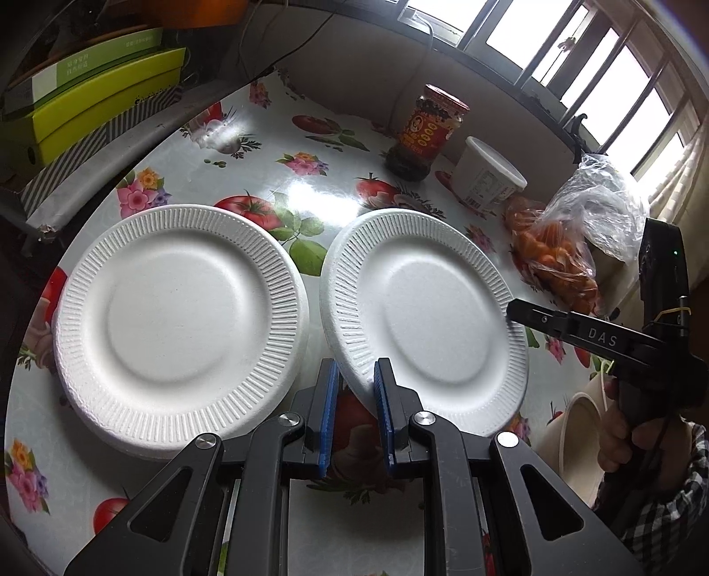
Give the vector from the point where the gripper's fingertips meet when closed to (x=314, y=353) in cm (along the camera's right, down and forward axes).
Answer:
(-2.4, 0.2, 4.2)

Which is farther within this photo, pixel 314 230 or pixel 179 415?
pixel 314 230

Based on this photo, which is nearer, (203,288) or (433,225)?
(203,288)

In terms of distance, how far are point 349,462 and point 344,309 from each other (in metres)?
0.09

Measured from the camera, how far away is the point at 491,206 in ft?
1.22

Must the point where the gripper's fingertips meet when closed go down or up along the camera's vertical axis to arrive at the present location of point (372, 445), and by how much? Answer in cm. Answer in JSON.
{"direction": "down", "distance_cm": 5.9}

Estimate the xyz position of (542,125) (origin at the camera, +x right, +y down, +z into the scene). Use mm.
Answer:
(409, -371, 391)

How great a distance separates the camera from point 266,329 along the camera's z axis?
15.8 cm

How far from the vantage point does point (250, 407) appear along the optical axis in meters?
0.12

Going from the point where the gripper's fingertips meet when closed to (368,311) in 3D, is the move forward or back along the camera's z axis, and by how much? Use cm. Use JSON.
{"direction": "forward", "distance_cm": 2.4}

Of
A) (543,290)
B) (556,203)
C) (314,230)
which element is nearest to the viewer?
(314,230)

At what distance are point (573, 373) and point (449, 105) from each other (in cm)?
38.8

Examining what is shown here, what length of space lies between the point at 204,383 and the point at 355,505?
0.376 feet

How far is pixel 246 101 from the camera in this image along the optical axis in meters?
0.28

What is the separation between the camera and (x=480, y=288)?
0.20 meters

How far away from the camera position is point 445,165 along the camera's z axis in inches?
17.82

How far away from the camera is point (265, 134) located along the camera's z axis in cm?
29.4

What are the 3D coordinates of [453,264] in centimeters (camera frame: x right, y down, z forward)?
(8.1, -2.6, 20.6)

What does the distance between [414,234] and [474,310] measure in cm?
7.4

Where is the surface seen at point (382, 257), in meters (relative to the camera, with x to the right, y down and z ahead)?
(0.020, -0.026, 0.177)

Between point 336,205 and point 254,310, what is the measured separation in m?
0.14

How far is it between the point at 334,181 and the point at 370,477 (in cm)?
27.9

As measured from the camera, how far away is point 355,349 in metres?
0.13

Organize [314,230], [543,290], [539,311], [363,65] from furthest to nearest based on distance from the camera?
[363,65], [543,290], [314,230], [539,311]

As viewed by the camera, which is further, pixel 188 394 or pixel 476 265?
pixel 476 265

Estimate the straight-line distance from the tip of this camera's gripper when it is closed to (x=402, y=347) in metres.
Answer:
0.04

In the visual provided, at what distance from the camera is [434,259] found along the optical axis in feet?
0.66
